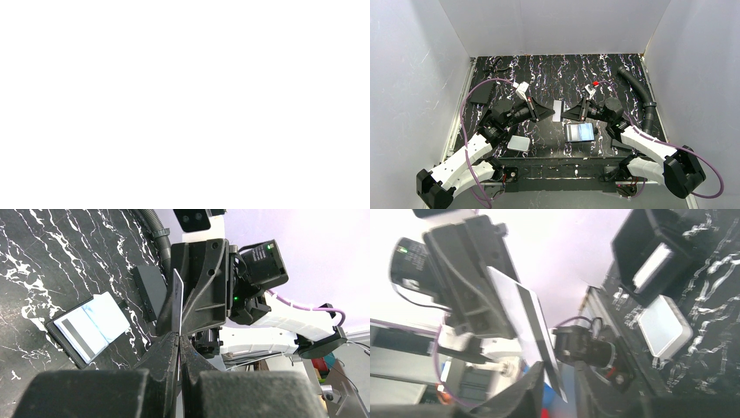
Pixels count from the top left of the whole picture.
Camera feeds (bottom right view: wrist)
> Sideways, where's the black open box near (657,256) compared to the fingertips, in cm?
Roughly 16.5 cm right.
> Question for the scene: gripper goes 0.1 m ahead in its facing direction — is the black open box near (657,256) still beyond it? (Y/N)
Y
